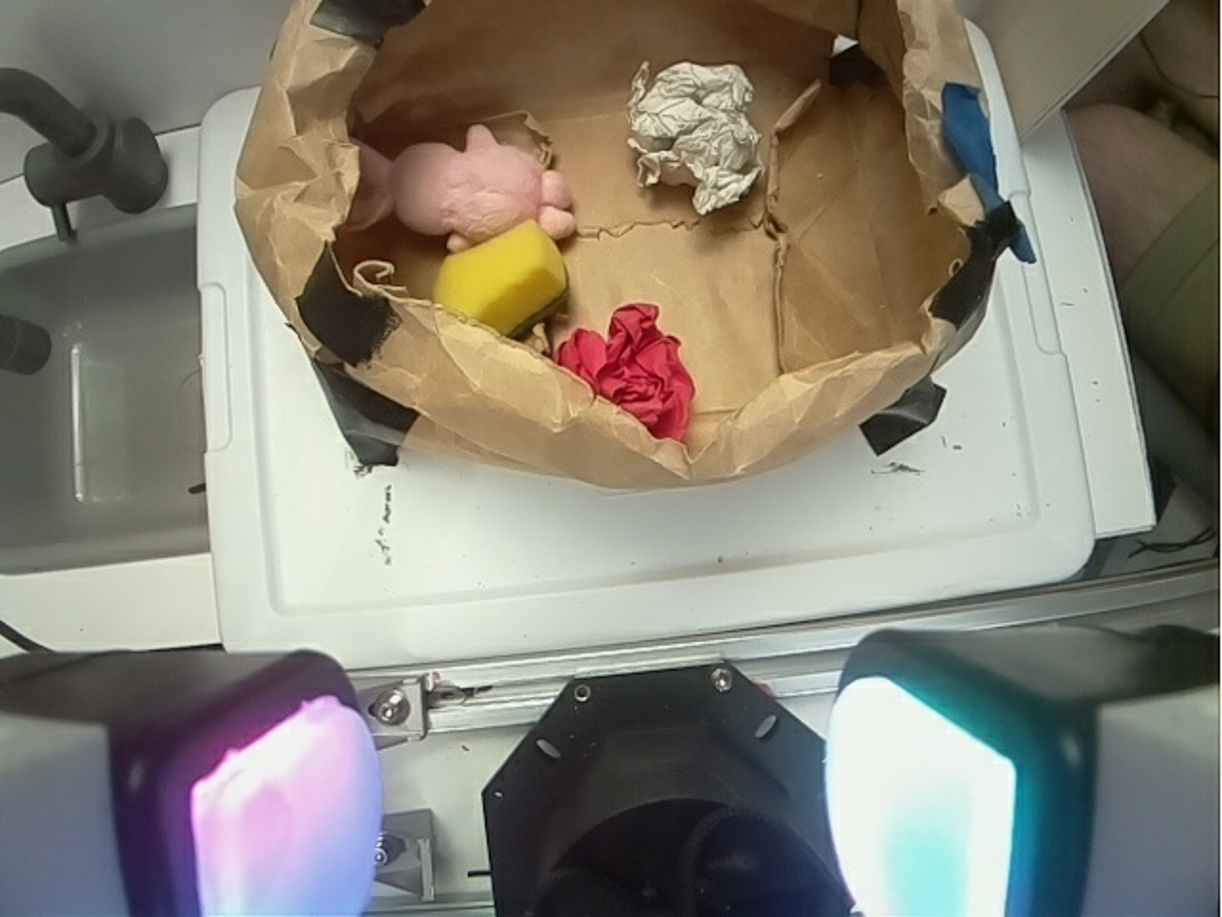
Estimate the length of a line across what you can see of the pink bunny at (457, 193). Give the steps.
Physical span ≈ 4.1 cm
Opposite edges: (452, 147), (464, 247)
Span in pixels = √((464 - 452)² + (247 - 147)²) = 101 px
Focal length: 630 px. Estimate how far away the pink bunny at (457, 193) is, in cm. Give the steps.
Distance from the camera = focal length × physical span / span in pixels = 630 × 4.1 / 101 = 25.6 cm
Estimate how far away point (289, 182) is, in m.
0.204
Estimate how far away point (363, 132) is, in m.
0.298
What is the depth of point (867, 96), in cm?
28.2
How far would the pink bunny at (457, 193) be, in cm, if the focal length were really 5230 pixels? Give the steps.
Distance from the camera = focal length × physical span / span in pixels = 5230 × 4.1 / 101 = 212.3 cm
